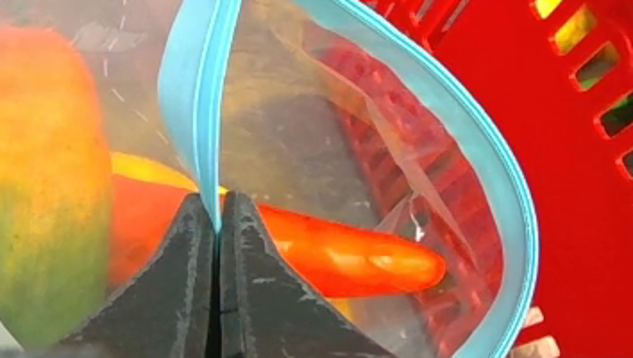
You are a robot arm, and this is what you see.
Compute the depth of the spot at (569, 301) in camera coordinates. 0.317 metres
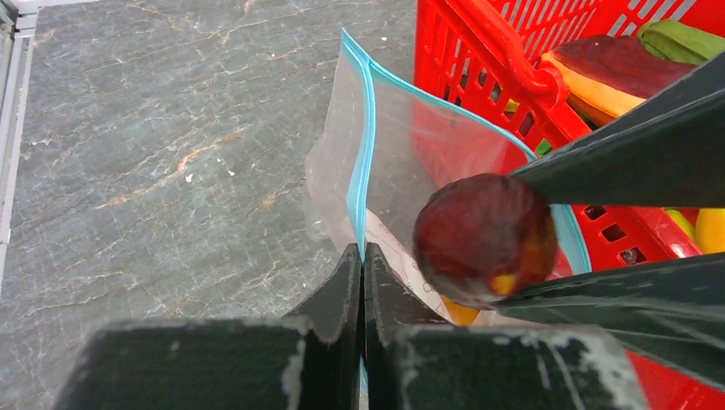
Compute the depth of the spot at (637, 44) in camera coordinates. 0.368 metres
